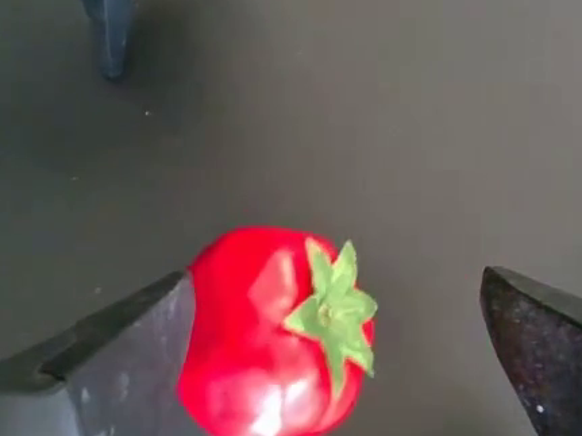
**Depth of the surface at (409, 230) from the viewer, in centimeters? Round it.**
Maybe 19 cm.

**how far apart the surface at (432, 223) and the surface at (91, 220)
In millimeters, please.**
Approximately 148 mm.

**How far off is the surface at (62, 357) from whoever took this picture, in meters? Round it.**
0.06 m.

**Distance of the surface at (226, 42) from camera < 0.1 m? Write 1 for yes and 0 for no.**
0

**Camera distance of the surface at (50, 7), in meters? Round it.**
It's about 0.20 m away.

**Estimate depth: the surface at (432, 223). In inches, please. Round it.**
I'd say 8 in.

